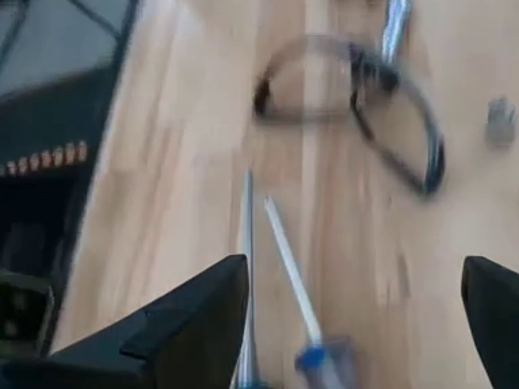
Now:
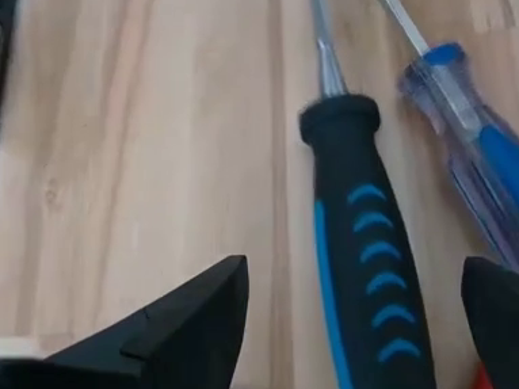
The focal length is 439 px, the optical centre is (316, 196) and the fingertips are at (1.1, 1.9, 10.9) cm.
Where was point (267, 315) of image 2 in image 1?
out of view
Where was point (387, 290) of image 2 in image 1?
out of view
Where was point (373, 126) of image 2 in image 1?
out of view
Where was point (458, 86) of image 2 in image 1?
[338, 379]
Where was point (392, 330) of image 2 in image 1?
out of view
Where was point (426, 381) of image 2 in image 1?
out of view
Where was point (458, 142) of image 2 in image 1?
out of view
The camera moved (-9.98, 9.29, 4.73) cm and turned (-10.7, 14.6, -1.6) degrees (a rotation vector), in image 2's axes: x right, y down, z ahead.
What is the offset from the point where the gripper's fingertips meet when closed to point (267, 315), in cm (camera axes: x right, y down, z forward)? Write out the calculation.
Match in image 1: out of view, so can't triangulate
Estimated depth ≈ 17.0 cm
Right of the camera = (x - centre x) · depth / focal length = (267 - 316) · 17.0 / 439 = -1.9 cm
Down from the camera = (y - centre y) · depth / focal length = (315 - 196) · 17.0 / 439 = 4.6 cm
Offset = (right, down, depth) - fingertips = (-1.9, 4.6, 17.0) - (1.1, 1.9, 10.9) = (-3.0, 2.7, 6.1) cm
If I closed now, would that point be between the fingertips? no
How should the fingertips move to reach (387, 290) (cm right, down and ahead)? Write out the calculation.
Match in image 1: out of view, so can't triangulate
Estimated depth ≈ 13.6 cm
Right of the camera = (x - centre x) · depth / focal length = (387 - 316) · 13.6 / 439 = 2.2 cm
Down from the camera = (y - centre y) · depth / focal length = (290 - 196) · 13.6 / 439 = 2.9 cm
Offset = (right, down, depth) - fingertips = (2.2, 2.9, 13.6) - (1.1, 1.9, 10.9) = (1.1, 1.0, 2.7) cm
If I closed now, would that point be between the fingertips? no
